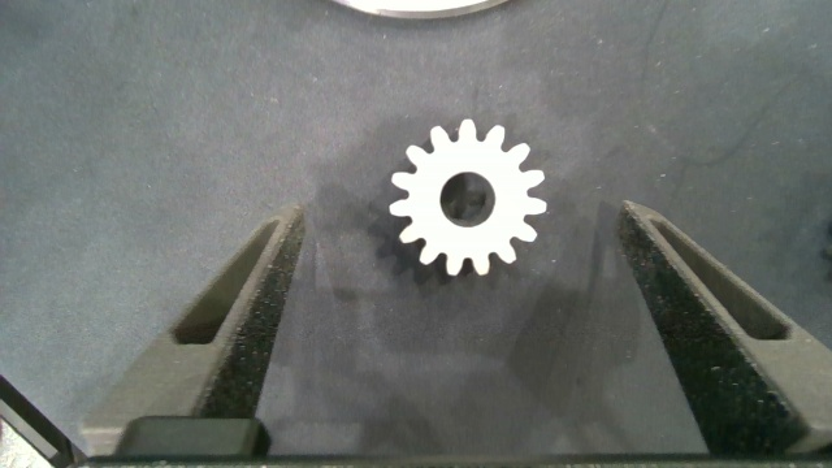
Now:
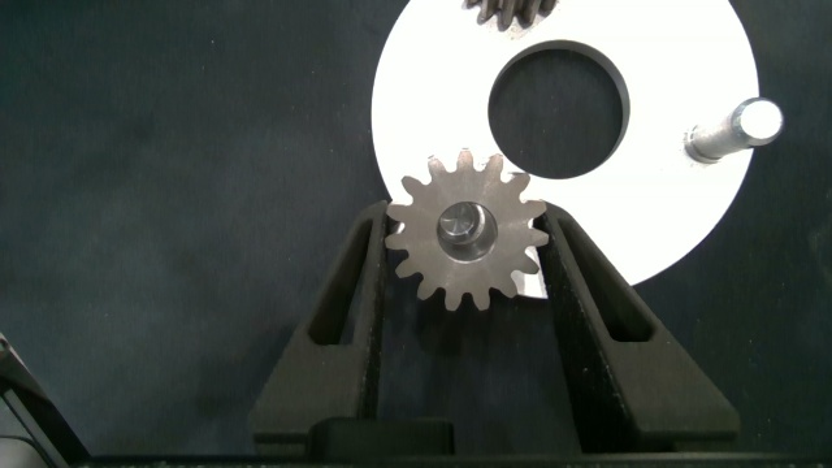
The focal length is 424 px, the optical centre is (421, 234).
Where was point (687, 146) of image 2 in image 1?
out of view
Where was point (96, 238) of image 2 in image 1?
out of view
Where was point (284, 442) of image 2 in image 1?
on the gripper
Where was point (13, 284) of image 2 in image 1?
out of view
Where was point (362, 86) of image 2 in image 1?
out of view
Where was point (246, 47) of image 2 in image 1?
out of view
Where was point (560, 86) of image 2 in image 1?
out of view
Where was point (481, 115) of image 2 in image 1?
out of view
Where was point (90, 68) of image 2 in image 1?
out of view
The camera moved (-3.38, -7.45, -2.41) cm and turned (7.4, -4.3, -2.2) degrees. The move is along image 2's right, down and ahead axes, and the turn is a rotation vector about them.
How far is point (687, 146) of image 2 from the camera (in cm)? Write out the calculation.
Match in image 1: out of view, so can't triangulate
Depth by eye ≈ 15.1 cm
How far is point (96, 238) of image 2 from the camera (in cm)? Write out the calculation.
Match in image 1: out of view, so can't triangulate
Depth by eye ≈ 17.8 cm
